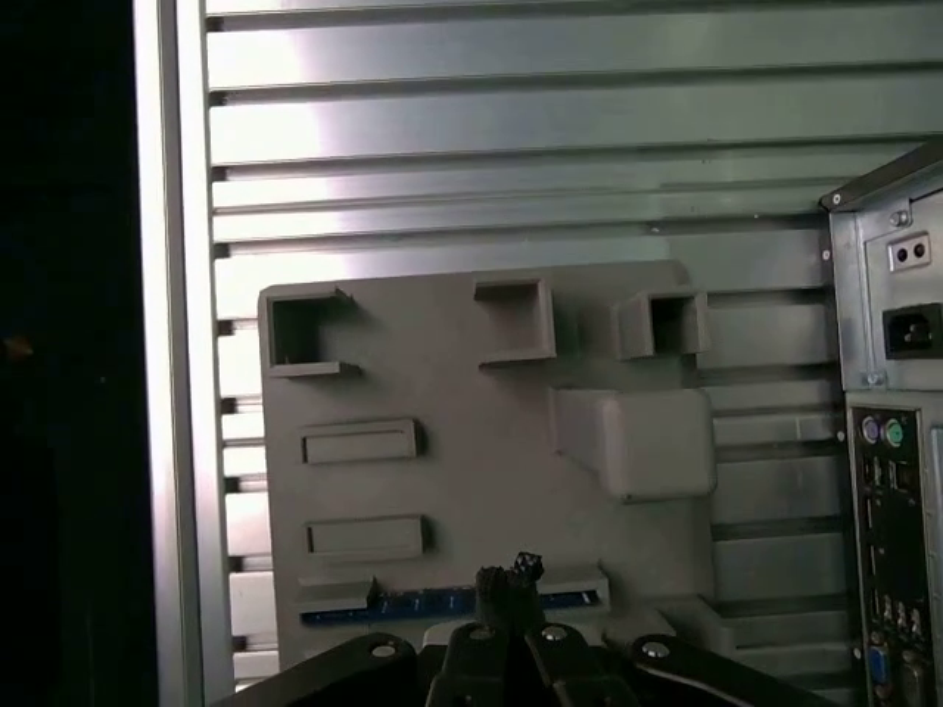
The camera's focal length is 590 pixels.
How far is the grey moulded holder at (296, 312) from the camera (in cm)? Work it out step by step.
Physical size ≈ 4.0 cm
Edge pixels: (306, 284), (311, 376)
Size in pixels = √((311 - 306)² + (376 - 284)²) = 92 px
Distance = focal length · physical size / size in pixels = 590 · 4.0 / 92 = 25.7 cm
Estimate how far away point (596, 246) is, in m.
0.300
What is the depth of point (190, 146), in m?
0.297
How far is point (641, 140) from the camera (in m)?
0.302
